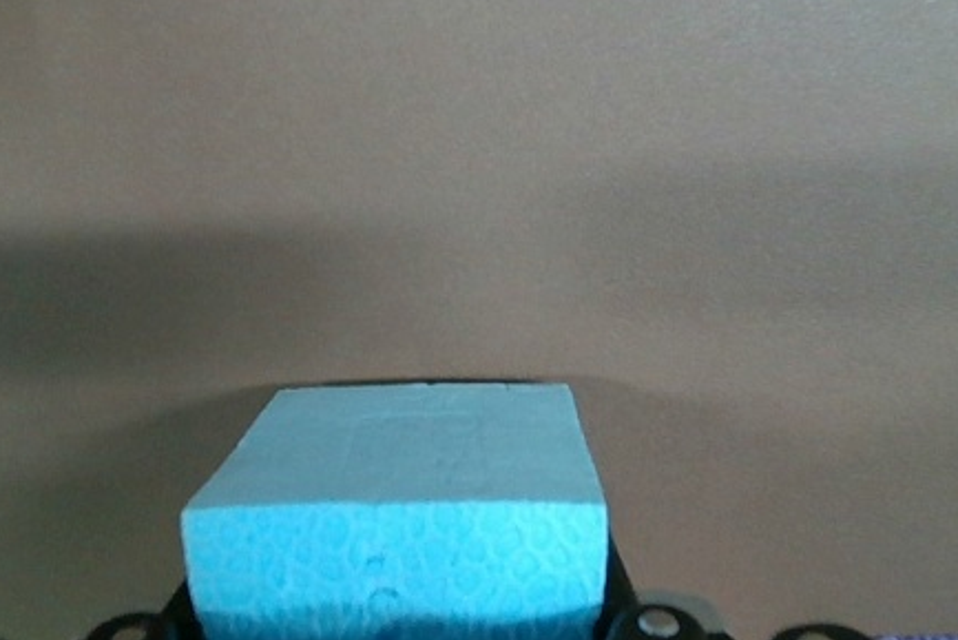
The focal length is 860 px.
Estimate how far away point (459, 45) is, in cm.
18.0
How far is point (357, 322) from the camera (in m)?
0.192
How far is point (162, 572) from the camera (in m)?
0.206
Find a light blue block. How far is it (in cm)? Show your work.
Position in the image: (397, 543)
Endpoints: (186, 569), (605, 569)
Size in the image = 605 − 186 = 419 px
Real size ≈ 6.1 cm
Depth = focal length × real size ÷ size in the image = 860 × 6.1 ÷ 419 = 12.5 cm
